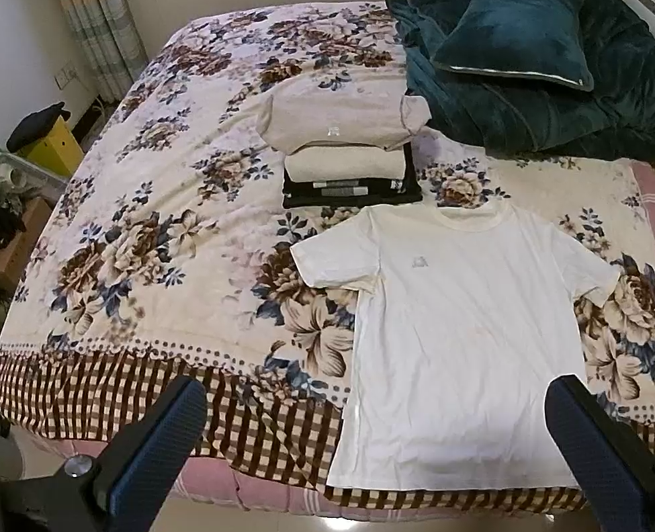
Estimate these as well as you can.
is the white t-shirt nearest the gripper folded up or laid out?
laid out flat

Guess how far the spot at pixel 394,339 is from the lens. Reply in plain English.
Estimated at 75.0 cm.

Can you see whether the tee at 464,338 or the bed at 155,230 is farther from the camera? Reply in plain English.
My answer is the bed.

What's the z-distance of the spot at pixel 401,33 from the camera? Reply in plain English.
I'd estimate 130.0 cm.

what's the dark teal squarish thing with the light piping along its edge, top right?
It's a cushion or pillow.

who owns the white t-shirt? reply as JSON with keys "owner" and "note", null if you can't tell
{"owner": null, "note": "can't tell who owns it from the photo"}

